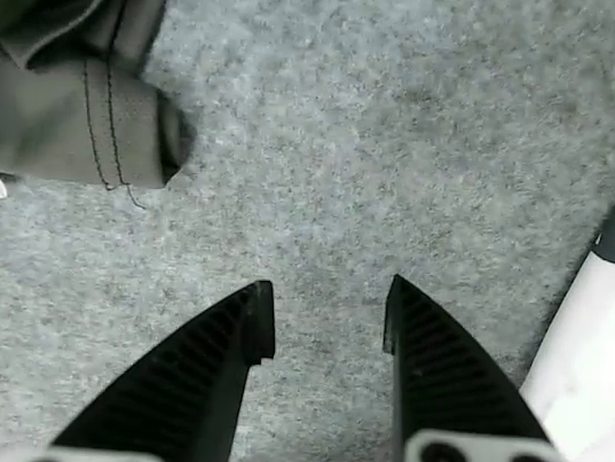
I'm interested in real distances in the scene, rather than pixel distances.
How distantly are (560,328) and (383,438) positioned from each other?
10.0cm

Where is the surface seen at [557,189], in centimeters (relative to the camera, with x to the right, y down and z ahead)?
(8.5, -1.4, 18.0)

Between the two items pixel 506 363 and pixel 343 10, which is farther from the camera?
pixel 506 363

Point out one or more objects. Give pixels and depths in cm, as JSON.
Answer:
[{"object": "grey shirt", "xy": [56, 92], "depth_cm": 14.9}]

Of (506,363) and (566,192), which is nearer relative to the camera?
(566,192)

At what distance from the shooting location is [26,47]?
0.447 ft

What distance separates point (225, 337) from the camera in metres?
0.110

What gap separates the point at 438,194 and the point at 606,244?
0.064 metres

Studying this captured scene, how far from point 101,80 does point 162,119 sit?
20 mm

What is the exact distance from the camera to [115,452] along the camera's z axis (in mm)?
78

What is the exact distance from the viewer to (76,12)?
0.443 ft

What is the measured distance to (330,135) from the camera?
169 mm

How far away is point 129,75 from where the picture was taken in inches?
6.03

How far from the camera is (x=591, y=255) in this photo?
0.193 m

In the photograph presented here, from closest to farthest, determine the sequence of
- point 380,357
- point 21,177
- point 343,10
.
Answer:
point 343,10 → point 21,177 → point 380,357

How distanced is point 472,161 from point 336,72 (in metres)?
0.055

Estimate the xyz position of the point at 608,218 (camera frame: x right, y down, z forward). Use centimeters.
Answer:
(10.5, -0.5, 18.6)

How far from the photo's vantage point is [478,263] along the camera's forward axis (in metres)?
0.197
